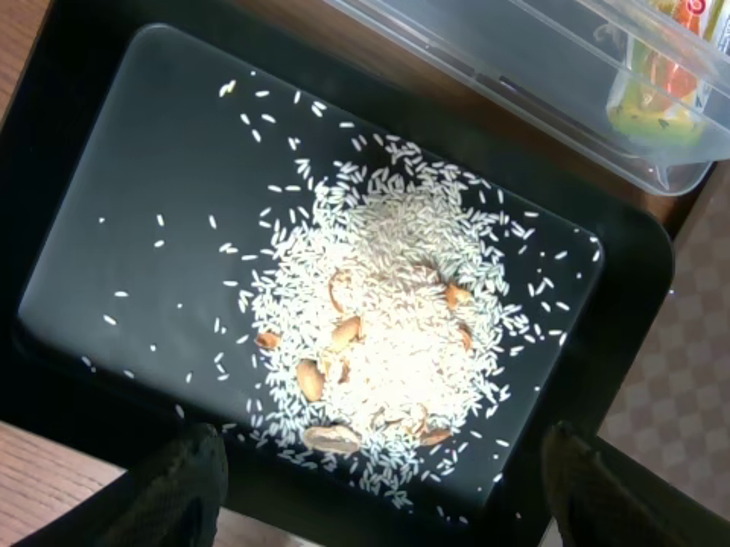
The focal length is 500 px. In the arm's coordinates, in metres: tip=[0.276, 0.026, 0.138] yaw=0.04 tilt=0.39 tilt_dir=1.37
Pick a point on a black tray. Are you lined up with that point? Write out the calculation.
Black tray: at (105, 417)
Spot straight below the gripper: (349, 323)
Error right in the image ≈ -0.111 m
Error up in the image ≈ -0.041 m
Image right, in the arm's axes = (cos(yaw), sin(yaw)) = (cos(0.04), sin(0.04)) = (0.999, 0.040)
Image up, in the arm's axes = (-sin(yaw), cos(yaw)) = (-0.040, 0.999)
Move = error right × image right + error up × image up = -0.111 × (0.999, 0.040) + (-0.041) × (-0.040, 0.999) = (-0.109, -0.045) m
Target = tip + move = (0.276, 0.026) + (-0.109, -0.045) = (0.167, -0.019) m
Length of the move = √((-0.109)² + (-0.045)²) = 0.118 m
Lined up (within 0.02 m)? 0.118 ≥ 0.02, so no
